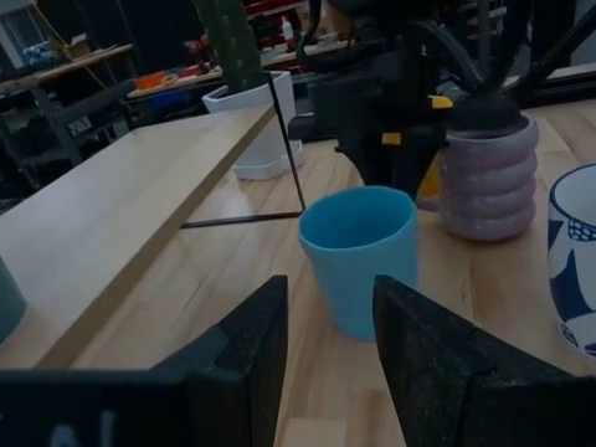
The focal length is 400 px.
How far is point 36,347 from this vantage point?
17.6cm

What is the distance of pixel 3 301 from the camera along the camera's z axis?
0.19m

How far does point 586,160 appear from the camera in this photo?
461mm

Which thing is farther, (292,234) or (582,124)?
(582,124)

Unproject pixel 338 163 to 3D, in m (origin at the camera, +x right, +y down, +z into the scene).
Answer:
(0.063, -0.093, 0.626)

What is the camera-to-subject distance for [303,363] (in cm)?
31.7

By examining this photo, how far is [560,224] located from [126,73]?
394.5cm

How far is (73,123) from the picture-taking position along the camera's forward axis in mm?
3482

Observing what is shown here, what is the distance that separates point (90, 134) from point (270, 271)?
11.508ft

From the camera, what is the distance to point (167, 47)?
3332 mm

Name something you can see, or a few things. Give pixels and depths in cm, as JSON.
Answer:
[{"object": "table", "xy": [329, 375], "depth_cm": 30.1}]

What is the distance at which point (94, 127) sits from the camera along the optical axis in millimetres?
3451

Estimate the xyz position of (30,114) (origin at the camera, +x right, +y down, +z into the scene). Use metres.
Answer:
(-2.263, -0.919, 3.394)

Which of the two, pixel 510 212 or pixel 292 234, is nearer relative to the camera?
pixel 510 212

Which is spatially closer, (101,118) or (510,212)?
(510,212)

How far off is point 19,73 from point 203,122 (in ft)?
12.33

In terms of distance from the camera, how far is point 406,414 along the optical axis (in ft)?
0.27

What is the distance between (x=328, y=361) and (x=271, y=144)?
391 mm
